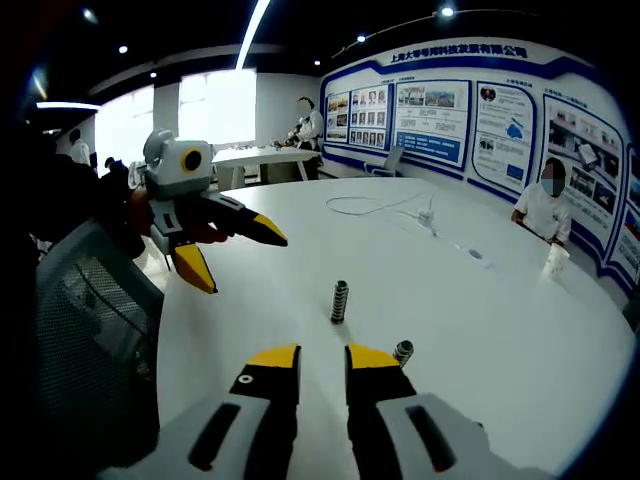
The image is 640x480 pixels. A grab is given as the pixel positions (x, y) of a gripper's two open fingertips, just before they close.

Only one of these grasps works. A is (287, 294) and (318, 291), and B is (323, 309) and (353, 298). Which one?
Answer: B

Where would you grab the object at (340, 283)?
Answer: [[323, 302], [355, 306]]

